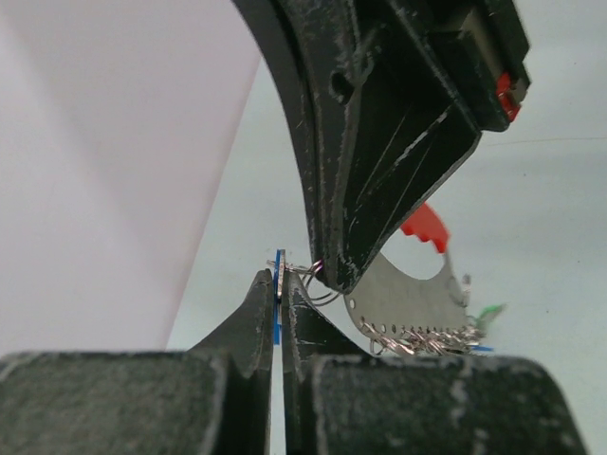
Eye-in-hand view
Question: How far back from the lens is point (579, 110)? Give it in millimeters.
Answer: 382 millimeters.

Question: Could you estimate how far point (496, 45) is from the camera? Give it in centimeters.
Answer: 12.9 centimeters.

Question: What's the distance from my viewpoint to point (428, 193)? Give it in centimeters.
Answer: 16.2 centimeters.

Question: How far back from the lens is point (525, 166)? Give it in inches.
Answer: 15.7 inches.

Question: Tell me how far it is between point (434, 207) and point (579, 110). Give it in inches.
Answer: 6.1 inches.

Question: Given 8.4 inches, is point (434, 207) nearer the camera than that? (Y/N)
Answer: N.

